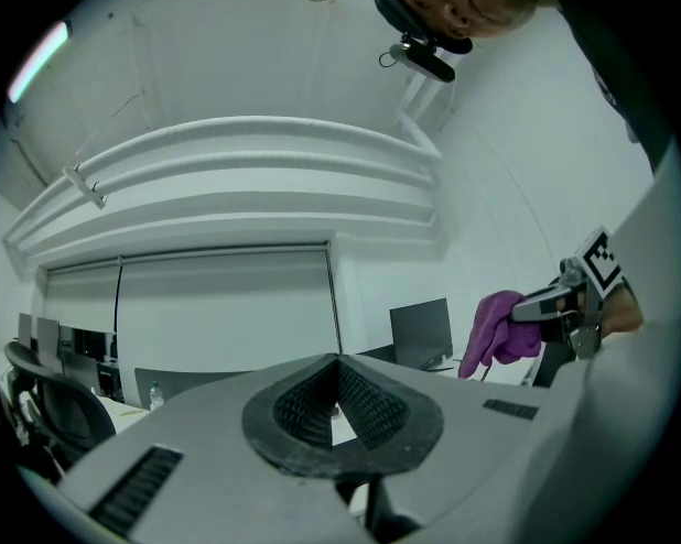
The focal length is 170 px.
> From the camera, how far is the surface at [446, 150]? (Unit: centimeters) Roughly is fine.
130
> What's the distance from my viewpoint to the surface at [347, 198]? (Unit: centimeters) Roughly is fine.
115
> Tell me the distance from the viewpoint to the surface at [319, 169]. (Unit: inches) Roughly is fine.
34
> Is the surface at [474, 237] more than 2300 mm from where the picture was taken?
No.
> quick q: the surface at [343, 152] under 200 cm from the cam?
Yes.
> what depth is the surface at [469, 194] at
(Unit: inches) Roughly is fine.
46
